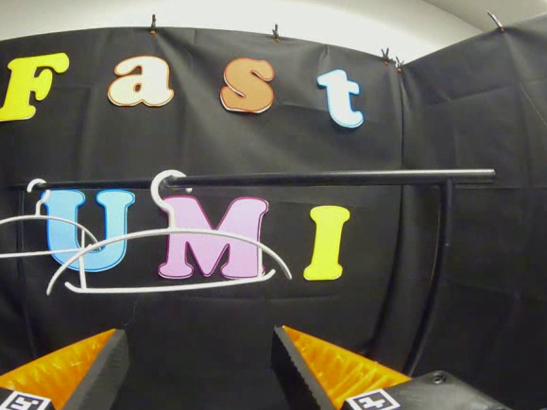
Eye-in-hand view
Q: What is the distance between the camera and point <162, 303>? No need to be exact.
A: 88 cm
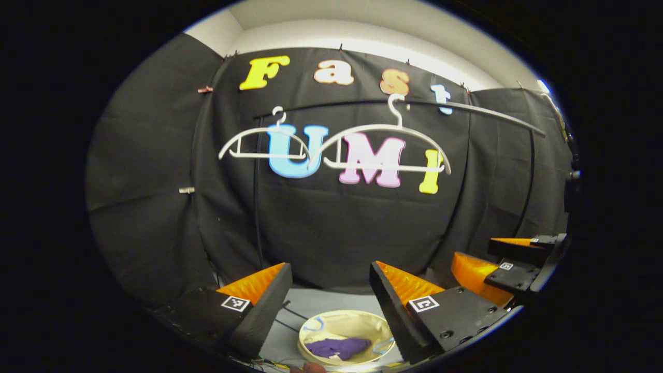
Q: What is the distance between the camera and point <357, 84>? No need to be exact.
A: 77 cm
